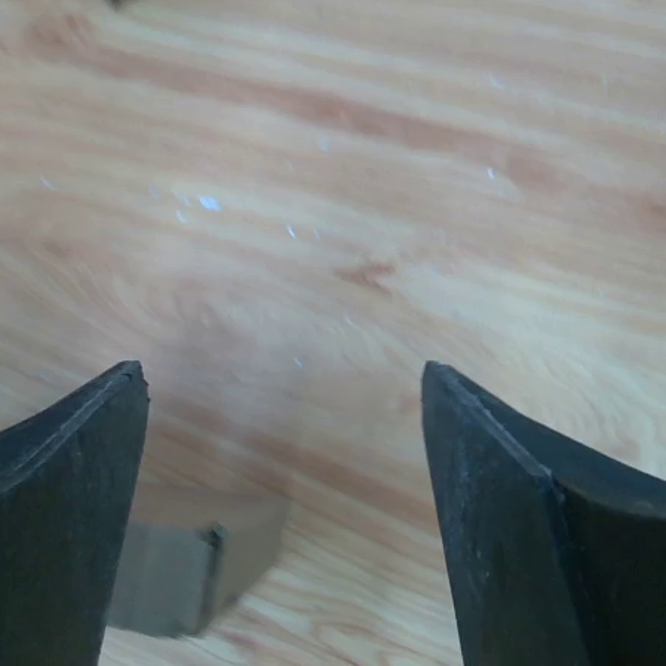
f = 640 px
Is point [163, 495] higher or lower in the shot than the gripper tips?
lower
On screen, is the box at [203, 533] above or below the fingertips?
below
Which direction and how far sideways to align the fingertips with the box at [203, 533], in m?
left by 0.013 m
